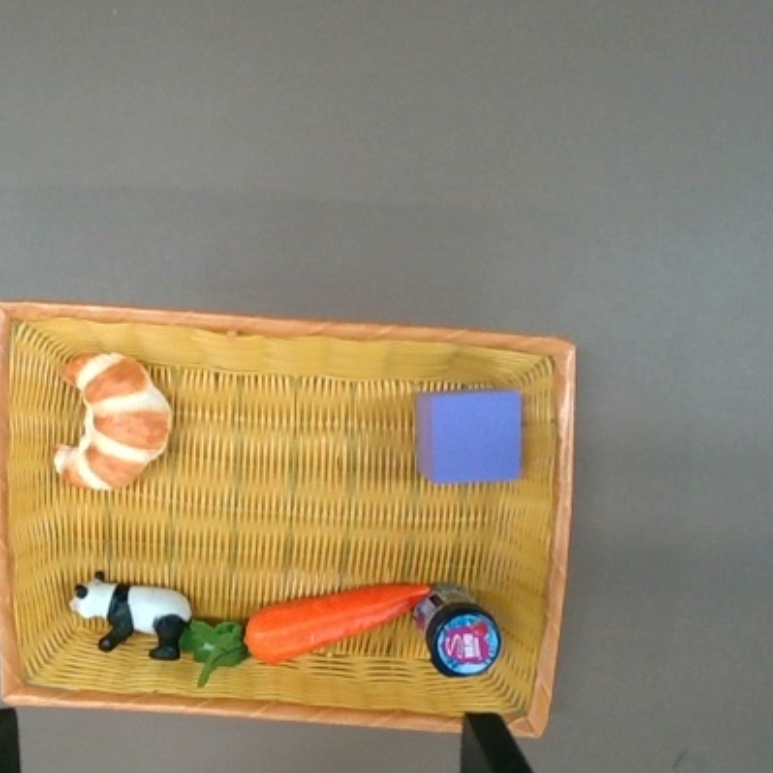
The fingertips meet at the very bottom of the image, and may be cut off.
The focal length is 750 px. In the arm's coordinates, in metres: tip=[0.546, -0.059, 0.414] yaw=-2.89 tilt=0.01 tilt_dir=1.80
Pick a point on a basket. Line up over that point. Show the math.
Basket: at (287, 493)
Going straight down, the gripper lands at: (274, 500)
Gap right in the picture ≈ 0.011 m
Gap up in the picture ≈ 0.006 m
Picture right, in the arm's axes = (cos(yaw), sin(yaw)) = (cos(-2.89), sin(-2.89)) = (-0.969, -0.249)
Picture up, in the arm's axes = (-sin(yaw), cos(yaw)) = (0.249, -0.969)
Move = gap right * picture right + gap up * picture up = 0.011 * (-0.969, -0.249) + 0.006 * (0.249, -0.969) = (-0.009, -0.009) m
Goal = tip + move = (0.546, -0.059) + (-0.009, -0.009) = (0.537, -0.068) m
Length of the move = sqrt((-0.009)^2 + (-0.009)^2) = 0.013 m
Already lined up (within 0.02 m)? 0.013 < 0.02, so yes
